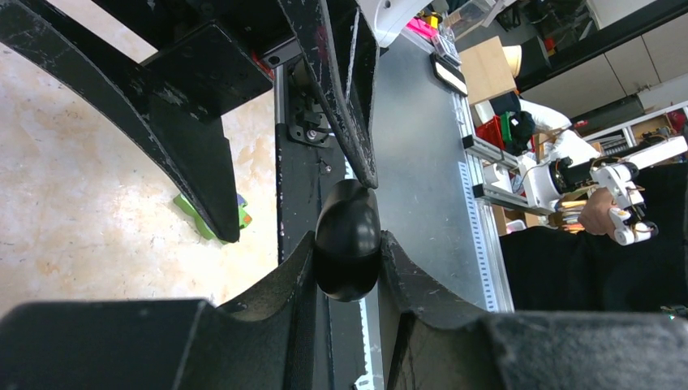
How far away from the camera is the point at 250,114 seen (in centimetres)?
44.6

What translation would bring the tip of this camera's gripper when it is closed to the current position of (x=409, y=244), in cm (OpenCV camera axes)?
(10.0, 6.4, 43.8)

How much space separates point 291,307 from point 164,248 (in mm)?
305

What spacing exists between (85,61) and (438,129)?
0.720 meters

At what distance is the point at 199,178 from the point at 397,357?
0.123 m

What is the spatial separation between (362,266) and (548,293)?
929 millimetres

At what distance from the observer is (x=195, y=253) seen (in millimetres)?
349

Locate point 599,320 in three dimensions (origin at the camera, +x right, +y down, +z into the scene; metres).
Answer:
(0.024, 0.012, 0.033)

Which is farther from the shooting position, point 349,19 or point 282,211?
point 282,211

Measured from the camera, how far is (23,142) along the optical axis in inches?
11.06

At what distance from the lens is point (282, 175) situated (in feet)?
1.481

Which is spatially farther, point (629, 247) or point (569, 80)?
point (569, 80)

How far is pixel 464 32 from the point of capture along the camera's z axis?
97.0 cm

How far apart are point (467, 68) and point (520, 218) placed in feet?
4.320

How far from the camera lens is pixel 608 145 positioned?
341.0 cm

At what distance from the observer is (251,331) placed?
44 mm

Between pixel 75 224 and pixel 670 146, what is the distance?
1083 mm

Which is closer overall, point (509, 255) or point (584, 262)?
point (584, 262)

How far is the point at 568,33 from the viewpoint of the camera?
16.548ft

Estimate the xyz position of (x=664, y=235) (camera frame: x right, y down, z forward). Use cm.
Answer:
(69.0, 8.8, 76.1)

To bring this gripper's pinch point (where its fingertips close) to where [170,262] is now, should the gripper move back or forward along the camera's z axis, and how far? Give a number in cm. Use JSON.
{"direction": "forward", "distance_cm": 18.2}

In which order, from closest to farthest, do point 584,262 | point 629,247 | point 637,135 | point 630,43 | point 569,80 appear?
point 629,247
point 584,262
point 637,135
point 630,43
point 569,80

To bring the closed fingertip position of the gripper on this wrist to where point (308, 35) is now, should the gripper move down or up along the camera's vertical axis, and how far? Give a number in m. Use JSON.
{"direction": "up", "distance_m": 0.076}

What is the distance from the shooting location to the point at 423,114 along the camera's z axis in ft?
2.470

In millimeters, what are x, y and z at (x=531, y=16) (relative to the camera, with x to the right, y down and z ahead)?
(2855, -2792, 5440)

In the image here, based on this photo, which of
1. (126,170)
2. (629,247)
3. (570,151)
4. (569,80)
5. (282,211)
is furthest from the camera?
(569,80)

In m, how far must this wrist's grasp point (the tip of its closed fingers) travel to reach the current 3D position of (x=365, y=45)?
0.094
